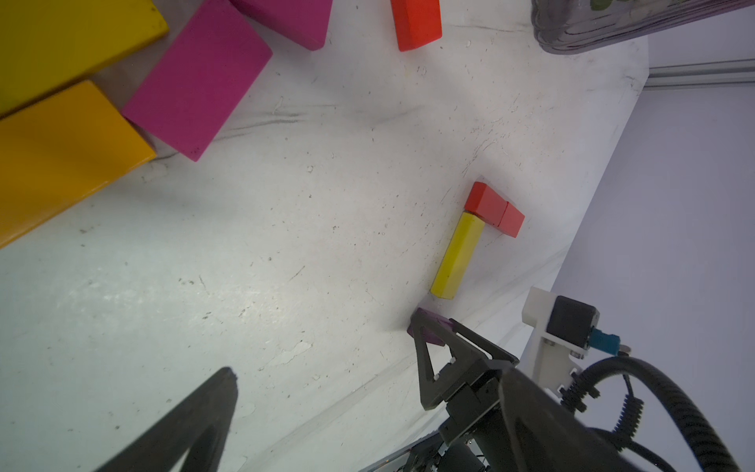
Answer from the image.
<question>Gripper needs to face the orange block @ 61,154. What's the shift across and up/down, in millimeters?</question>
<answer>110 to the left, 69 up</answer>
<question>The gripper should point straight at the yellow block @ 61,41. How far must it move in each in-plane direction, in millimeters?</question>
<answer>101 to the left, 101 up</answer>
<question>Let me know the depth of the yellow block @ 61,41. [millimeters]</question>
<answer>86</answer>
<question>How far from the camera would you say the orange block @ 61,154 is, in millimeters?</question>
<answer>93</answer>
